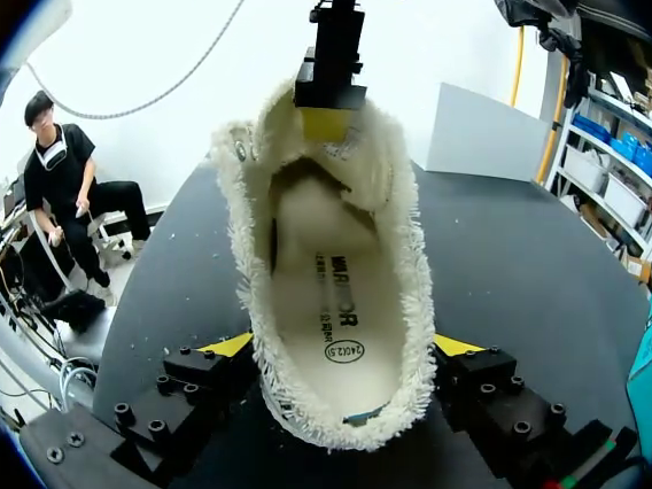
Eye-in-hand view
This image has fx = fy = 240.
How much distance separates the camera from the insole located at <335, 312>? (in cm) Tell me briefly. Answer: Depth: 11.5 cm.
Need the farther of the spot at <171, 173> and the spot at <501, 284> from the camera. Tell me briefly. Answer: The spot at <171, 173>, I'd say.
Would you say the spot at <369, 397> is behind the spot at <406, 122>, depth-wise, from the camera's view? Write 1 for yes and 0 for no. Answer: 0
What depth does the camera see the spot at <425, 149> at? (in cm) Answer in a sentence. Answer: The depth is 32.4 cm.
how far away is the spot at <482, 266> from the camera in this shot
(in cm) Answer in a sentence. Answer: It's 17.3 cm away.
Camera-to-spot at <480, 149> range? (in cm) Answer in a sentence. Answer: I'd estimate 31.7 cm.
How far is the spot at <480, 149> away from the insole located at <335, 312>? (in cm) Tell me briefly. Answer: Just about 37.1 cm.
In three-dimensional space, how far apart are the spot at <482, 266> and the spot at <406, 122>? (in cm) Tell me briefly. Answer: Best guess: 29.7 cm.
